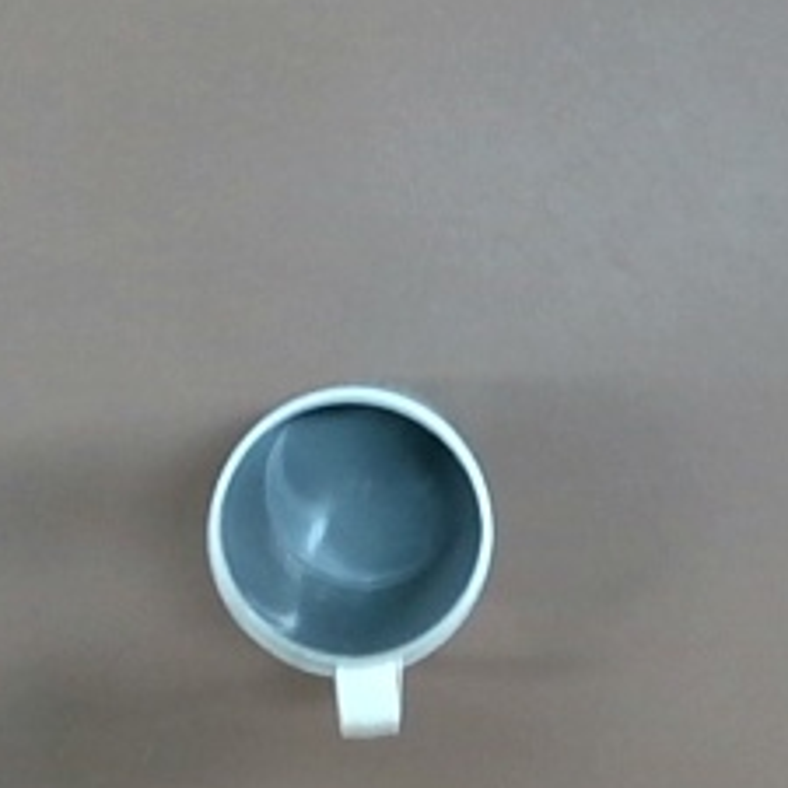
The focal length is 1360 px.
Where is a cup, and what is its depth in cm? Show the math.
Pixel: (348, 530)
Edges: (252, 429), (449, 633)
Size in pixels = sqrt((449 - 252)^2 + (633 - 429)^2) = 284 px
Actual size ≈ 9.3 cm
Distance from the camera = focal length * actual size / size in pixels = 1360 * 9.3 / 284 = 44.5 cm
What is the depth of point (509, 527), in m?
0.479
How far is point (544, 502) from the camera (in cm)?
47.7
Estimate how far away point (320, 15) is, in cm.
45.9
